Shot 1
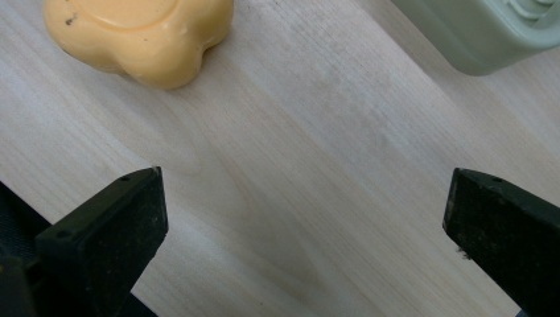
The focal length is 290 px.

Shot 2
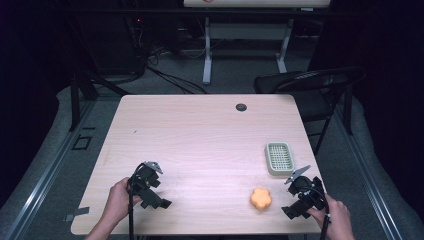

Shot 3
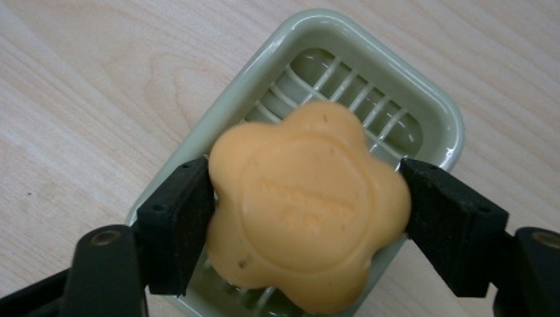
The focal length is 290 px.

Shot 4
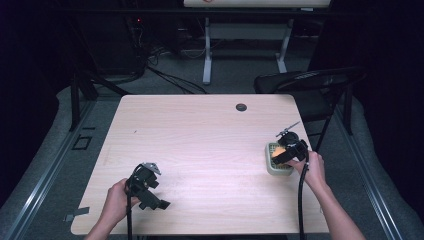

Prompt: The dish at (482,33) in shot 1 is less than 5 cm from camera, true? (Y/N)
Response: N

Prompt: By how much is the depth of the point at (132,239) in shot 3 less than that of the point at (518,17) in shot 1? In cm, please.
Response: 4.5

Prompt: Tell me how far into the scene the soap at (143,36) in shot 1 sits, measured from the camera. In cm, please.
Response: 9.5

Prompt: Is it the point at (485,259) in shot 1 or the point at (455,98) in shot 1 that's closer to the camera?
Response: point at (485,259) in shot 1

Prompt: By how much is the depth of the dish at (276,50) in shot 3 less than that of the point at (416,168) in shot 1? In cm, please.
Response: 3.2

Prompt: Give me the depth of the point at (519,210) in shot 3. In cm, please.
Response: 14.1

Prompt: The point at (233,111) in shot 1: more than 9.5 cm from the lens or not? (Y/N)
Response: Y

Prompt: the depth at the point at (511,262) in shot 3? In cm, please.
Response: 6.3

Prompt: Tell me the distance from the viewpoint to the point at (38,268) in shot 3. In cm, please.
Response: 12.4

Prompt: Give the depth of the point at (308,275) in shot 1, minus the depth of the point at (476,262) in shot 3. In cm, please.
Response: 7.0

